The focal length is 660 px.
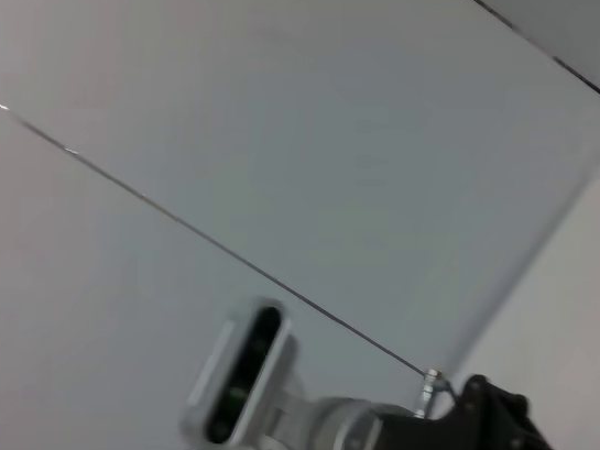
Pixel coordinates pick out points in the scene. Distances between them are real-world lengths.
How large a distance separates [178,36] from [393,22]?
25.3cm

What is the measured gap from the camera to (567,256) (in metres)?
0.731

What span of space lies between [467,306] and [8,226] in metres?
0.559

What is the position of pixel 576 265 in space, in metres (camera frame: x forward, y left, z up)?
(0.704, -0.295, -0.043)

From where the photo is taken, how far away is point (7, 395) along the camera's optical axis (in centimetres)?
80.4

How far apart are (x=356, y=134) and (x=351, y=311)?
22.0cm

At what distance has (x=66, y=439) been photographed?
0.816 m

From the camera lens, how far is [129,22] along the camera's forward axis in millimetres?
774

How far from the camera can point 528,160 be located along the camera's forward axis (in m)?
0.829

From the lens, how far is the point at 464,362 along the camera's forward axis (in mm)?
804

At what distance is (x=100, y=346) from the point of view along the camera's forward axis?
2.649ft

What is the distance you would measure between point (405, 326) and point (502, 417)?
1.717 ft

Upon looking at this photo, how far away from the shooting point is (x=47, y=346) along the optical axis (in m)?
0.802

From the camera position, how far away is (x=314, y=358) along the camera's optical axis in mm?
831

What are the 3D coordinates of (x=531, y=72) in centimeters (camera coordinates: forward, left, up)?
(81.9, -28.5, 18.8)

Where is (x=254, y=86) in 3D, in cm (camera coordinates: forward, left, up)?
(79.2, 5.3, 16.4)

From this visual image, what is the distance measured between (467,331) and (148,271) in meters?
0.405

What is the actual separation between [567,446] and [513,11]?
0.500 meters
